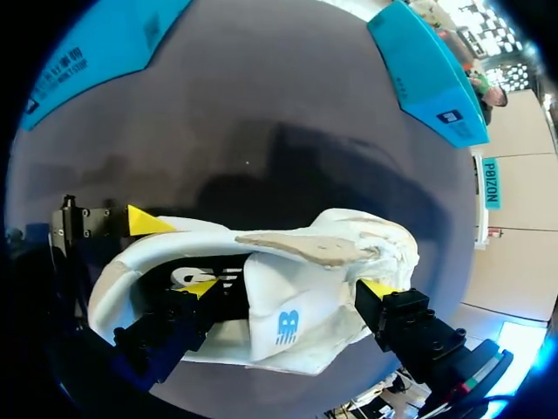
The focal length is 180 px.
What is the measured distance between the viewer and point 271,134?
17.5cm

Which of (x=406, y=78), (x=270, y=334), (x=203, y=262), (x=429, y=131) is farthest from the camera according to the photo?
(x=429, y=131)

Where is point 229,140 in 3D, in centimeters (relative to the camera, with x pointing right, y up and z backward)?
(-6.0, 7.2, -16.0)

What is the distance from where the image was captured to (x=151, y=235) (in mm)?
95

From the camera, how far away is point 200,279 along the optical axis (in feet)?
0.380

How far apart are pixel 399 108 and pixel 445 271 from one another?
1.374ft

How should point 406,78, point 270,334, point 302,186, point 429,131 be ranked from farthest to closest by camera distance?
point 429,131 → point 406,78 → point 302,186 → point 270,334

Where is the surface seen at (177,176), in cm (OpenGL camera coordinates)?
(-10.5, 3.5, -14.3)

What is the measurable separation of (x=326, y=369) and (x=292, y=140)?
332 millimetres

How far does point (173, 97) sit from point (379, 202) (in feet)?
0.932

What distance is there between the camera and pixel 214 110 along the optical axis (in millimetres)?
152

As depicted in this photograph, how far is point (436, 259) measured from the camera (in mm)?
315

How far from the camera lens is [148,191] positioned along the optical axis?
133 mm

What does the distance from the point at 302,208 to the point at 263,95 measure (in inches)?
5.20

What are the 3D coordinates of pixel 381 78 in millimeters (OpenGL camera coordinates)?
(169, 255, -242)

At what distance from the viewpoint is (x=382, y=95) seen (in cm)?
23.9

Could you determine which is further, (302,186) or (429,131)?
(429,131)

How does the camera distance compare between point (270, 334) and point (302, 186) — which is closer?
point (270, 334)

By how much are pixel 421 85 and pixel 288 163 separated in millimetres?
289

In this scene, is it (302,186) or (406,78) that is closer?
(302,186)

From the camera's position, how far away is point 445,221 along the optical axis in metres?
0.329

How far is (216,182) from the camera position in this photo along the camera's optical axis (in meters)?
0.158

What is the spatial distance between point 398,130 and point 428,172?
11.6 centimetres
